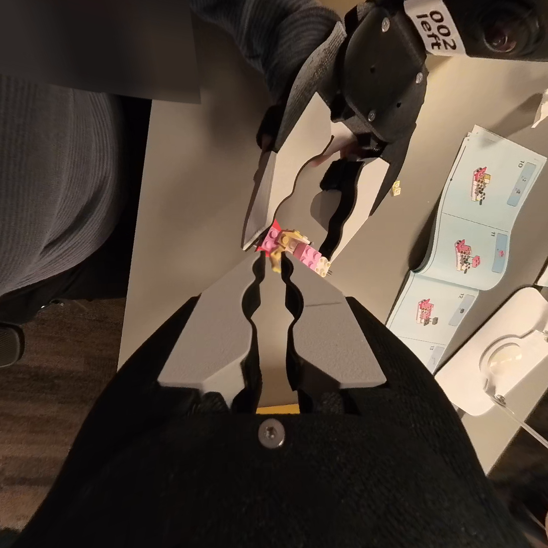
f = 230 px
In the real scene, the open booklet at x=474, y=237 and the surface at x=9, y=217 are separated by 480 mm, point to point.
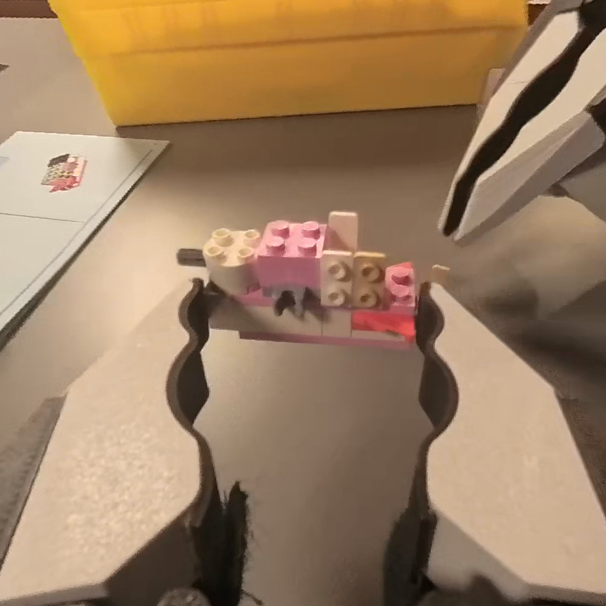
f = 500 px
In the real scene, the grey table at x=304, y=166 and the surface at x=575, y=579 are separated by 292 mm, point to point.
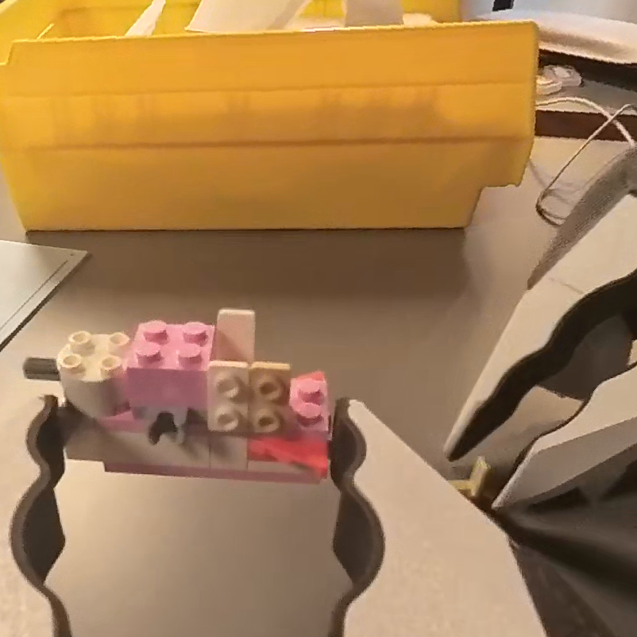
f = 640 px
In the real scene, the grey table at x=269, y=284 and the yellow bin at x=252, y=120 are separated by 83 mm, point to point.
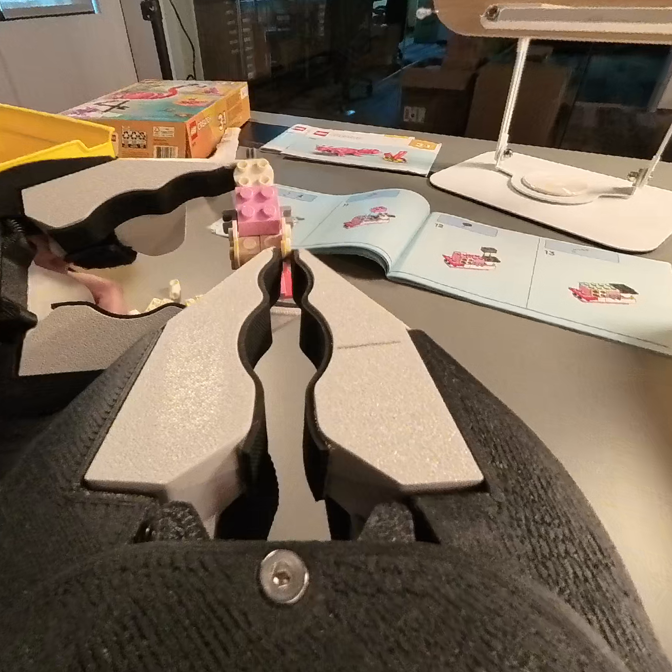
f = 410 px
In the real scene, the surface at x=131, y=109 and the grey table at x=541, y=410 are separated by 567 mm, point to point.
